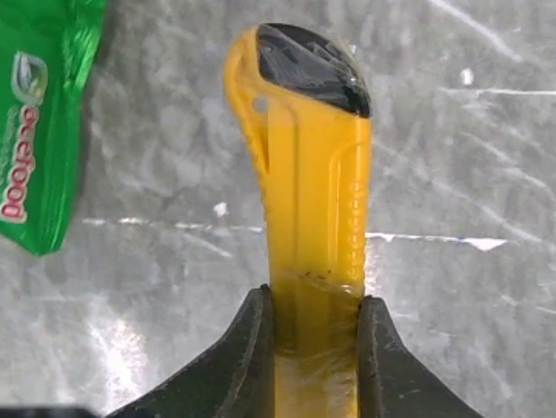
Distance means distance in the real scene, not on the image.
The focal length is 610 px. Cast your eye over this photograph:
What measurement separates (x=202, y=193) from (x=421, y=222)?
11.1 cm

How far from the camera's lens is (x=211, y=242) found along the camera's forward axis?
11.49 inches

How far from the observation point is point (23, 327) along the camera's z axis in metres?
0.281

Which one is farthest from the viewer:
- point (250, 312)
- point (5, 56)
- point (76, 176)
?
point (76, 176)

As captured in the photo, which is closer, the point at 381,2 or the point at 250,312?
the point at 250,312

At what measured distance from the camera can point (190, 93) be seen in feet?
0.942

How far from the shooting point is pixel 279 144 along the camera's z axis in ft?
0.433

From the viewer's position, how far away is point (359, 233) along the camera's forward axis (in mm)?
137

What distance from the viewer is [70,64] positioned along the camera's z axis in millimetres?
250

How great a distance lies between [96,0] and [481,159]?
19.6cm

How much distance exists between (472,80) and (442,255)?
92mm

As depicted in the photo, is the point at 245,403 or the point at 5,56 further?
the point at 5,56

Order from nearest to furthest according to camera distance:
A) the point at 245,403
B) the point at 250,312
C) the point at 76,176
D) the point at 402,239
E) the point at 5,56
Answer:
the point at 245,403
the point at 250,312
the point at 5,56
the point at 76,176
the point at 402,239

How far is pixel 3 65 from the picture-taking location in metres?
0.222

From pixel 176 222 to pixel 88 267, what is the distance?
4.4 cm

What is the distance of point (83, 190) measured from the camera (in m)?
0.283

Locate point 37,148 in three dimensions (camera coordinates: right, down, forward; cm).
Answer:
(-9.0, -2.2, 24.0)

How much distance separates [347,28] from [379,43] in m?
0.018

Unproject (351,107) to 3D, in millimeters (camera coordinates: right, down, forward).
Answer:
(16, -21, 128)

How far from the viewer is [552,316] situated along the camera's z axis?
0.322 m

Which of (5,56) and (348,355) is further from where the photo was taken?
(5,56)

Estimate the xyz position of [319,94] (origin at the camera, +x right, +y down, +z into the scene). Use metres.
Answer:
(0.009, -0.024, 0.128)

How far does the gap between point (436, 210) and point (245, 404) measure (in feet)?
0.796
